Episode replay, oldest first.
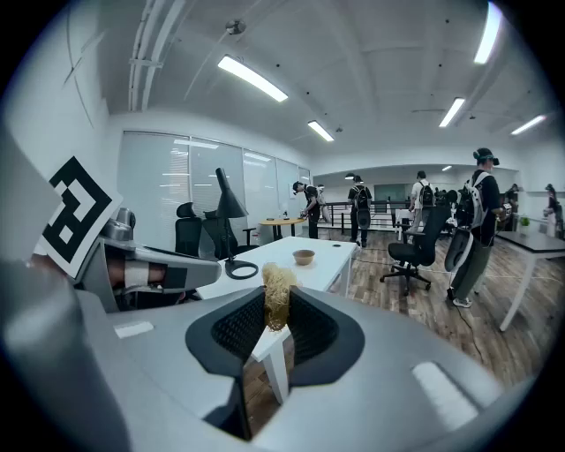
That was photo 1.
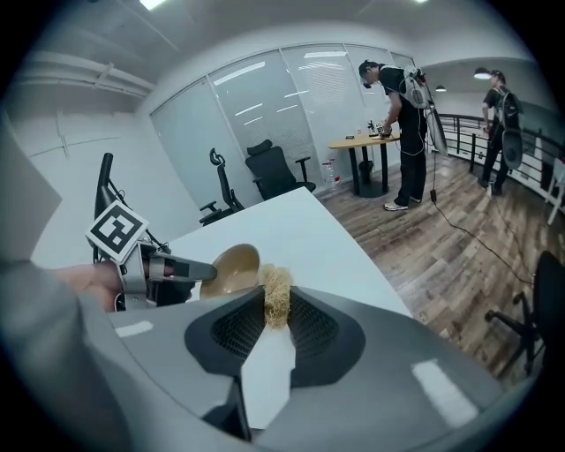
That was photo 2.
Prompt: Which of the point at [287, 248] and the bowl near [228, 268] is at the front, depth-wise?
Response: bowl near [228, 268]

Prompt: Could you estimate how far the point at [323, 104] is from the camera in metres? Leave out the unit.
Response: 1.52

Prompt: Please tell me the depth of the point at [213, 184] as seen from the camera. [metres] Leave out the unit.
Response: 1.94

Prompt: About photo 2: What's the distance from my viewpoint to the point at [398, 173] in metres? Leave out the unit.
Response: 1.72

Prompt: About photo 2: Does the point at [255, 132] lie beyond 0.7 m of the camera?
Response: yes

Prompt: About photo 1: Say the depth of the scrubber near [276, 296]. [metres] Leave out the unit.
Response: 0.09

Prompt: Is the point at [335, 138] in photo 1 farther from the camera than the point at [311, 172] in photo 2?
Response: yes

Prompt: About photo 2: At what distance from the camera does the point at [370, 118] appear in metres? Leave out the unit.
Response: 1.63

